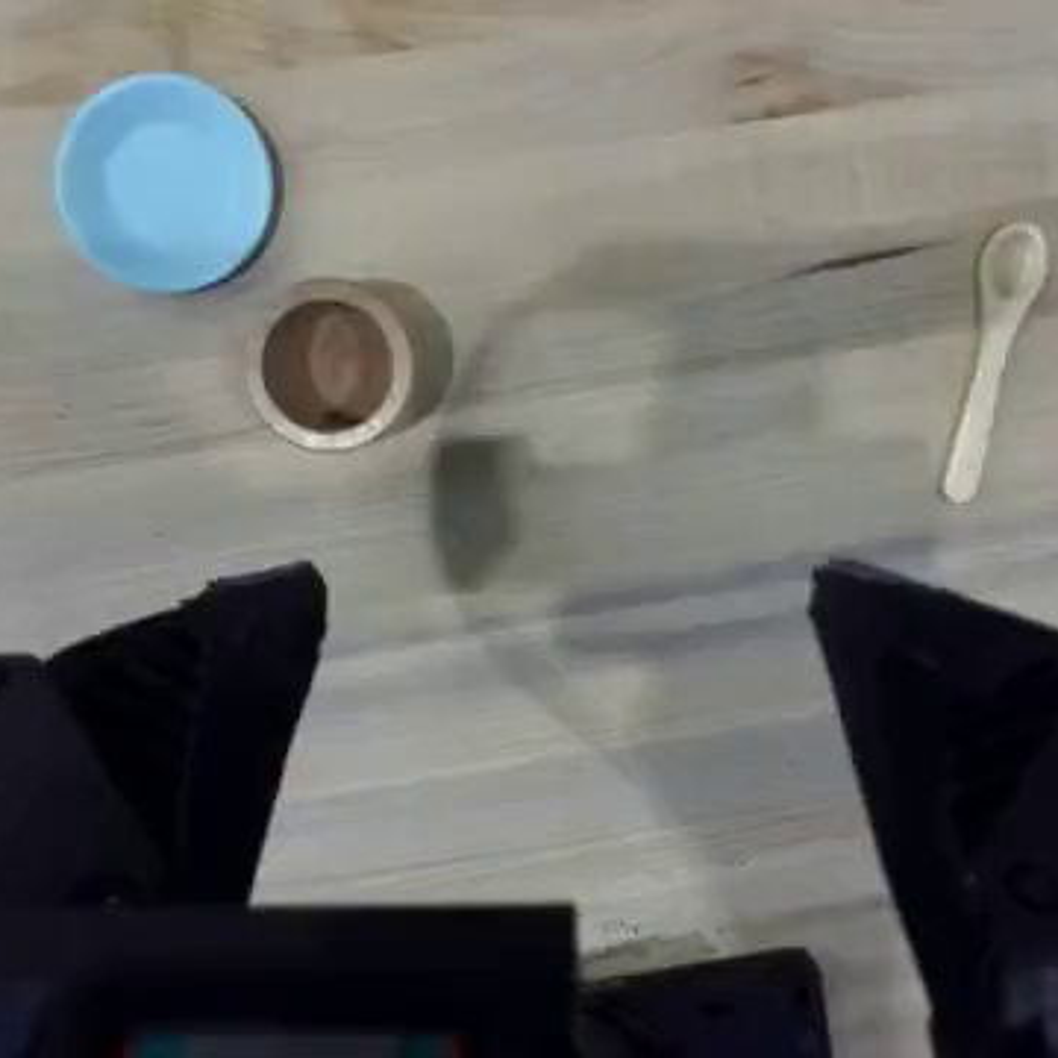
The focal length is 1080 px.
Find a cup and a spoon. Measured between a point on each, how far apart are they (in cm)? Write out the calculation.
Cup: pixel (330, 365), depth ~ 38.3 cm
Spoon: pixel (988, 360), depth ~ 42.2 cm
Difference across the image ~ 25.0 cm
Depth difference = 42.2 - 38.3 = 3.9 cm
Straight-line distance = sqrt(difference across the image**2 + depth difference**2) = sqrt(25.0**2 + 3.9**2) = 25.3 cm
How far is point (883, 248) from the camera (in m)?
0.42
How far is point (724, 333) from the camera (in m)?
0.42
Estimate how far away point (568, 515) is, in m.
0.43
